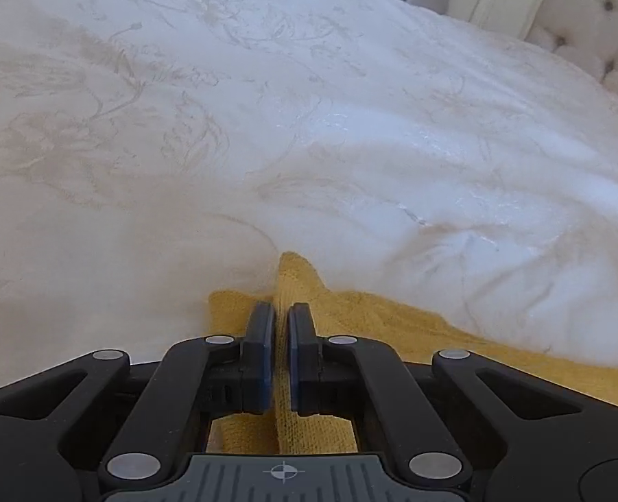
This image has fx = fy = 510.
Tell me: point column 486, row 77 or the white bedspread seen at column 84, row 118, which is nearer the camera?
white bedspread seen at column 84, row 118
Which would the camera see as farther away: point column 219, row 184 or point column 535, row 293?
point column 535, row 293
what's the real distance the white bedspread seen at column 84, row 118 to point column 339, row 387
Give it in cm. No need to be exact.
21
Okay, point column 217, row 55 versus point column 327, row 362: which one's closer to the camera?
point column 327, row 362
